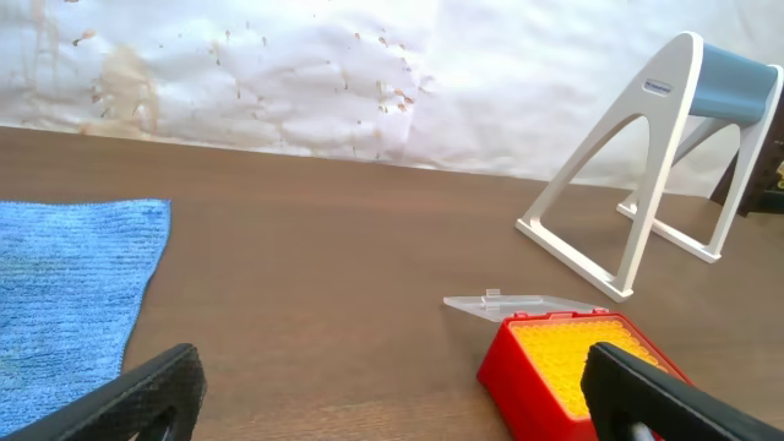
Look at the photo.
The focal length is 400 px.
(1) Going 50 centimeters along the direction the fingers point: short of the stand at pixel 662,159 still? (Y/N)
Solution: N
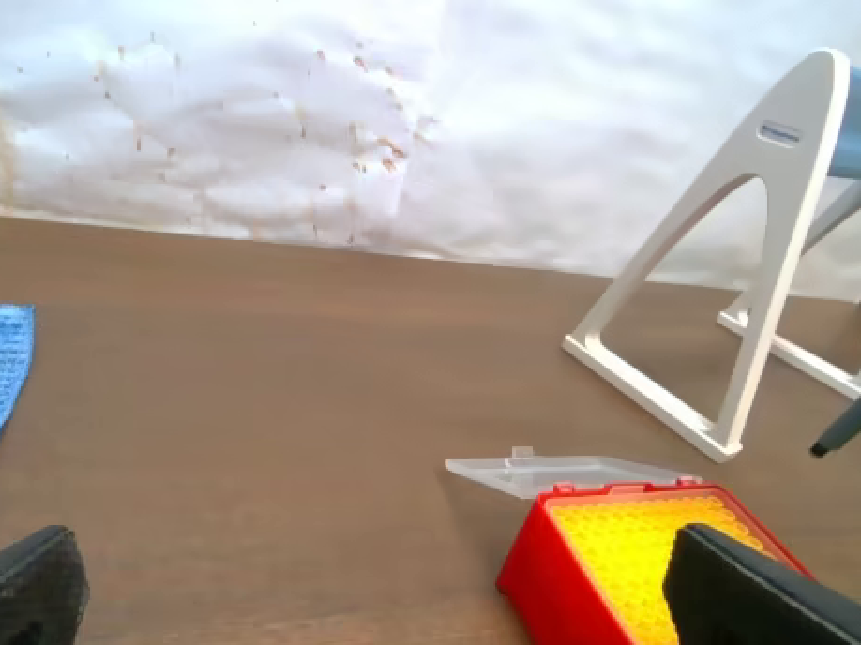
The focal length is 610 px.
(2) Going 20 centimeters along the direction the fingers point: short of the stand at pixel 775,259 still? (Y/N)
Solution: Y
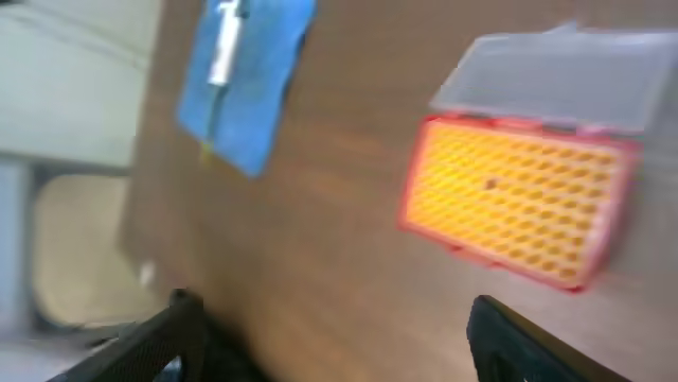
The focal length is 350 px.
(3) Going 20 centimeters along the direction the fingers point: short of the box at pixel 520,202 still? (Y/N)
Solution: N
